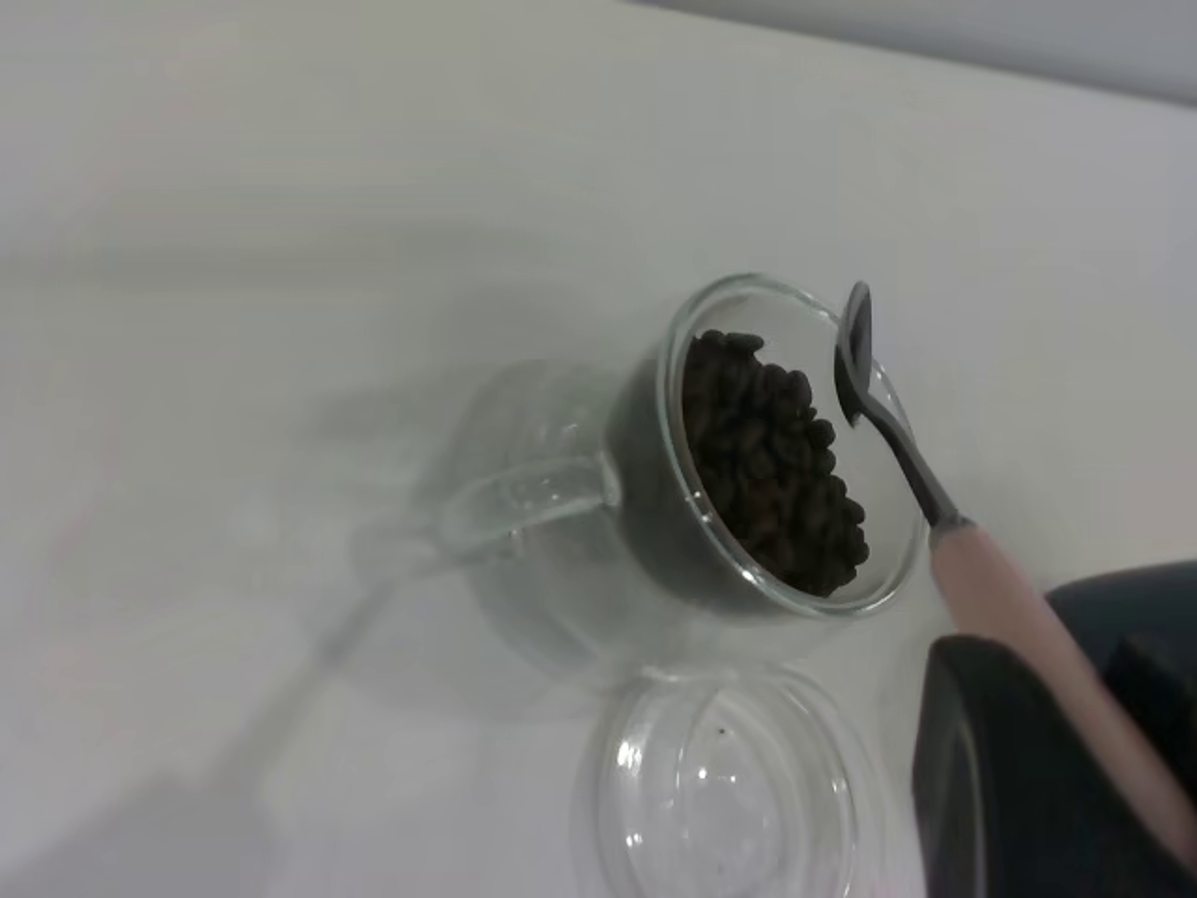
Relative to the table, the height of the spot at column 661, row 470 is 70 mm.
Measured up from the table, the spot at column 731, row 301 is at 74 mm.
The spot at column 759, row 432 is 65 mm above the table.
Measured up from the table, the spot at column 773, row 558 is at 73 mm.
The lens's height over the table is 251 mm.
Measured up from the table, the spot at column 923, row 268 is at 0 mm.
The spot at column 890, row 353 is 0 mm above the table.
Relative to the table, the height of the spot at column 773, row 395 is 63 mm.
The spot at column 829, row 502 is 69 mm above the table.
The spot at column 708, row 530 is 75 mm above the table.
